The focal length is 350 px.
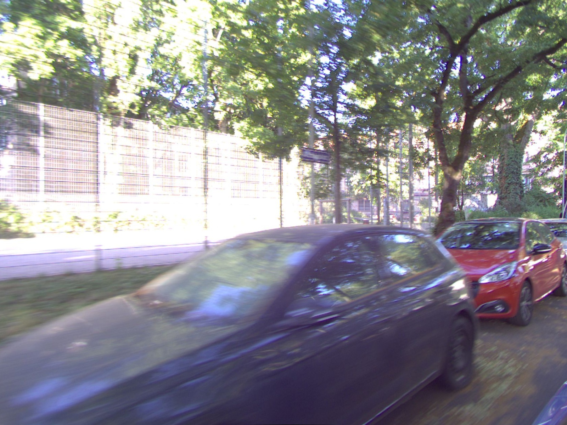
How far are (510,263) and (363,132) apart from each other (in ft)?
19.4

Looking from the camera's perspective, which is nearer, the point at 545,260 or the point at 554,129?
the point at 545,260

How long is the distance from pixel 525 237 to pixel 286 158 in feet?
17.6

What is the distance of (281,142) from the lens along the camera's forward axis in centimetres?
825

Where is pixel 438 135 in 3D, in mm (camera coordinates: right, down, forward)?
(5613, -2692, 12533)

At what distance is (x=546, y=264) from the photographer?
17.7ft

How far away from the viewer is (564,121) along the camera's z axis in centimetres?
2953

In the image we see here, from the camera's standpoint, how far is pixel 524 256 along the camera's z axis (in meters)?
4.86

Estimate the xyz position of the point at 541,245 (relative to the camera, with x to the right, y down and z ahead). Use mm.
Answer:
(3939, 483, 5269)

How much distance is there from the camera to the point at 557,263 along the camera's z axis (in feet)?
19.1

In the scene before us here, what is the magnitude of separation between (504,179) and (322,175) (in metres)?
17.9

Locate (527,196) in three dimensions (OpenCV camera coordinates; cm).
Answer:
(1728, -112, 2440)

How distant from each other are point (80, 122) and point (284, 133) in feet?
59.1

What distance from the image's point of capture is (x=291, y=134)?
30.8ft

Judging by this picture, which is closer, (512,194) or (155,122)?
(155,122)

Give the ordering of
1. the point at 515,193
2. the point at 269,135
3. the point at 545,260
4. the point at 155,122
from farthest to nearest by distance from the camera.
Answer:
the point at 515,193 > the point at 269,135 > the point at 155,122 > the point at 545,260

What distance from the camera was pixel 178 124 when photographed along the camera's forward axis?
885 centimetres

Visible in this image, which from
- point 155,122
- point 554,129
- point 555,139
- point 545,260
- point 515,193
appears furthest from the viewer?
point 554,129

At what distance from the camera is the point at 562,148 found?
90.5 feet

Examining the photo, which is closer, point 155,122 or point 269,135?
point 155,122

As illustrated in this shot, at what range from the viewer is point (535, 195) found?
24888mm

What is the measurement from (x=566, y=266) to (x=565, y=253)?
24 centimetres

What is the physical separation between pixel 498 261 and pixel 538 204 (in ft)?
73.6
